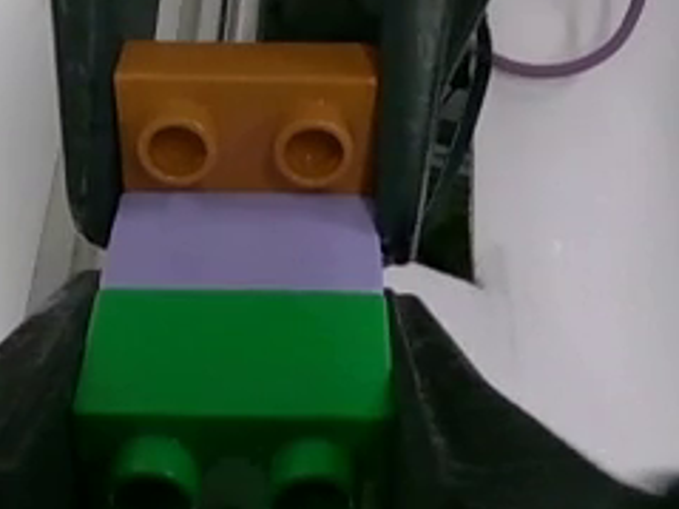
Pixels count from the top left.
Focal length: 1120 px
If the image is split into two equal columns numbered 0 and 1 from the right, which holds the green lego at pixel (x=231, y=405), column 1 or column 0?
column 1
Measuring x from the photo's centre, increasing to the right, is the green lego at pixel (x=231, y=405)'s horizontal error negative or positive?
negative
